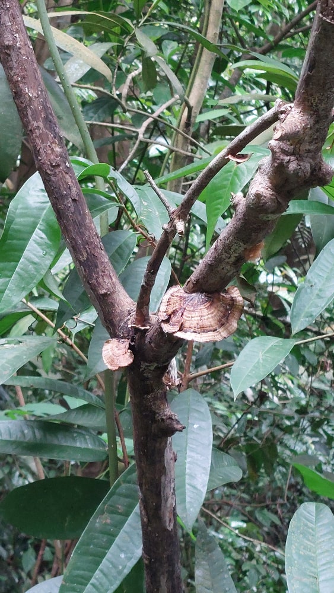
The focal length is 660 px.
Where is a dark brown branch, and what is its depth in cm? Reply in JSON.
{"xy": [189, 204], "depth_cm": 49.4}
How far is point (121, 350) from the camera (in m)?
0.612
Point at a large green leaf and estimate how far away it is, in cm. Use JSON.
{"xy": [192, 454], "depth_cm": 75.0}
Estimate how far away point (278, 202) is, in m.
0.477
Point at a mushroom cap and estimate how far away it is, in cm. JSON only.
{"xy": [200, 313], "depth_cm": 54.6}
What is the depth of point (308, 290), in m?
0.781
